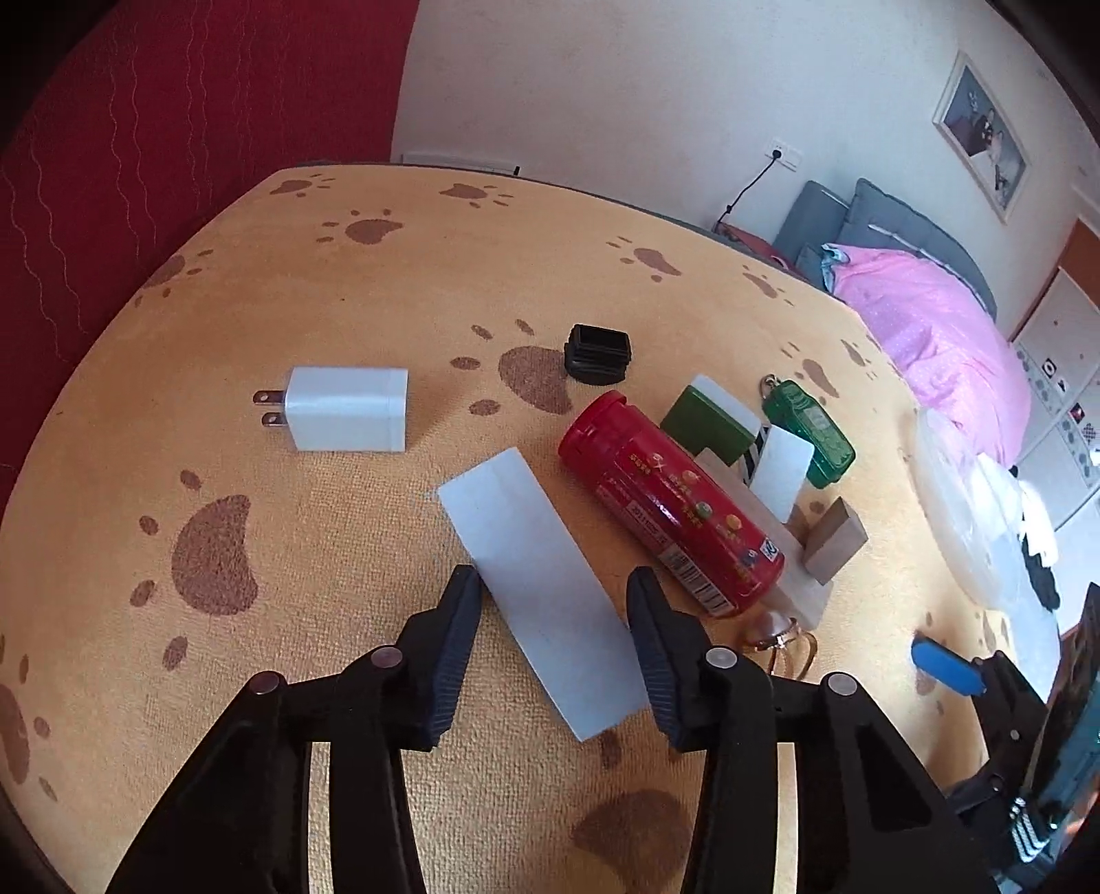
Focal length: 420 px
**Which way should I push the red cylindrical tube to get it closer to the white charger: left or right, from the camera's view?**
left

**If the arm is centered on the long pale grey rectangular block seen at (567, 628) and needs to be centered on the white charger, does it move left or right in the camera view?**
left

